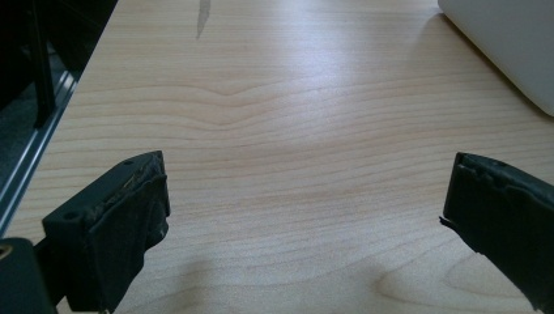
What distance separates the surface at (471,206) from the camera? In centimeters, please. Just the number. 8
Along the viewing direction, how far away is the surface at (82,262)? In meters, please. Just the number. 0.06
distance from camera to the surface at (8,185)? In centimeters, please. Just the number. 67
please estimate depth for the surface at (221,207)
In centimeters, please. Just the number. 13
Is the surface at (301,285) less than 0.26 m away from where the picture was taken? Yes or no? Yes
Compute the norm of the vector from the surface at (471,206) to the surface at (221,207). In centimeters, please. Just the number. 9
